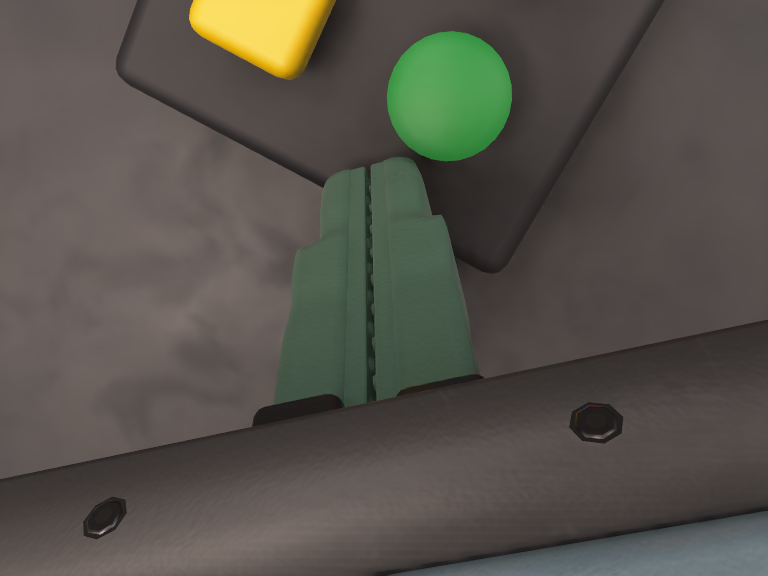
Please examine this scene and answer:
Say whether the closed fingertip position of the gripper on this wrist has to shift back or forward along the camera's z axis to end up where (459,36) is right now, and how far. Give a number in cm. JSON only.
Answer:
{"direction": "back", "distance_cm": 2.3}

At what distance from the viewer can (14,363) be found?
0.661ft

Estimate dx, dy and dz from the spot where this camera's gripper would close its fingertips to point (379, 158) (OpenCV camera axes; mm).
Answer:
(0, -10, 1)

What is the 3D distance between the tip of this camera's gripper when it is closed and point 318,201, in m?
0.034

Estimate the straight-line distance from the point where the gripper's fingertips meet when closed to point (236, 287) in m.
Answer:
0.060

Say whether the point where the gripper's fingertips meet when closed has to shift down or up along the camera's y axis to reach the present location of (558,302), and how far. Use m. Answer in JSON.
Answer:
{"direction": "down", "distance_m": 0.025}

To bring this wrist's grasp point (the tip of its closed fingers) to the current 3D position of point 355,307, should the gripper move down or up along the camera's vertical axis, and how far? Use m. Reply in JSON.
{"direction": "down", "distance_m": 0.024}

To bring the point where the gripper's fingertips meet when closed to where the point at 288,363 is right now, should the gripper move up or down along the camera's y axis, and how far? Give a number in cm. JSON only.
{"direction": "down", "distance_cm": 3.2}

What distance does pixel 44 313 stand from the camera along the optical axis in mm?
196

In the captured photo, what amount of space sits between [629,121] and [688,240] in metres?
0.037

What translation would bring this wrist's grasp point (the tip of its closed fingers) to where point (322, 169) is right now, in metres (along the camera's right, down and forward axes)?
(-0.014, -0.008, 0.003)

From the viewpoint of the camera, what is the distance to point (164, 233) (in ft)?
0.611

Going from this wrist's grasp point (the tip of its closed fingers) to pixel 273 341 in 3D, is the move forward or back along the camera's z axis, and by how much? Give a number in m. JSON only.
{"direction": "forward", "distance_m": 0.041}

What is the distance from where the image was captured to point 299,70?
0.136m

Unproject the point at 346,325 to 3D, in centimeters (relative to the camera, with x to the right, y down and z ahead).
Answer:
(-0.6, 0.6, 10.1)

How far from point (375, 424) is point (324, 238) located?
6.3cm

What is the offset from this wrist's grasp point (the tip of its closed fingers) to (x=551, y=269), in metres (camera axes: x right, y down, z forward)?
(0.049, 0.016, 0.028)

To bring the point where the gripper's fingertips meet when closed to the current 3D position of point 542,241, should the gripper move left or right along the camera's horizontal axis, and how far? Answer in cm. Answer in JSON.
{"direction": "right", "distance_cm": 4.6}

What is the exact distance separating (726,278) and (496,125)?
0.294 ft

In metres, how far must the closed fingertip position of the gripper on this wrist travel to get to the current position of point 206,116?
0.047
